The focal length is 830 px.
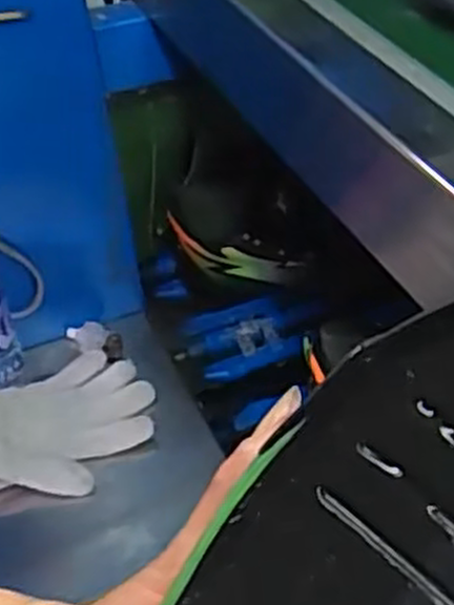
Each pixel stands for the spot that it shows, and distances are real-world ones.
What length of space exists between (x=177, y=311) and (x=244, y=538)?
70.2 cm

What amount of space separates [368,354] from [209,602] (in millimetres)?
83

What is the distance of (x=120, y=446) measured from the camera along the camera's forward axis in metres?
0.72

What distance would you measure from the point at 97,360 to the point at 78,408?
61 millimetres

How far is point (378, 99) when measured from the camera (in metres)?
0.42

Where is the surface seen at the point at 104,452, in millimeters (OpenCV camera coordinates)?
(-102, 128, 724)

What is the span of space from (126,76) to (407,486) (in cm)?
55.2

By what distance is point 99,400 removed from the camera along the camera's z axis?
75.7 centimetres

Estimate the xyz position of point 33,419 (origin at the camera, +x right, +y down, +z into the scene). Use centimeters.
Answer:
(-16.4, 10.1, 73.5)

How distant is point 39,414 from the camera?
74.1 centimetres

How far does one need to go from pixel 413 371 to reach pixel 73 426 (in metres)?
0.56

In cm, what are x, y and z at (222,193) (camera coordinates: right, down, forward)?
(-0.3, -11.1, 85.1)

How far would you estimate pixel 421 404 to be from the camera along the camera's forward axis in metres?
0.22

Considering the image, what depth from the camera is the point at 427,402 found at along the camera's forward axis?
0.22m

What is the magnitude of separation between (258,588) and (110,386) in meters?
0.56

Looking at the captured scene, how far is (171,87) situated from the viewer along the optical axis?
74.0cm

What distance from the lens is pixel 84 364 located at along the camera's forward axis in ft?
2.59

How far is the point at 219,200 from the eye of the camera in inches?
33.64
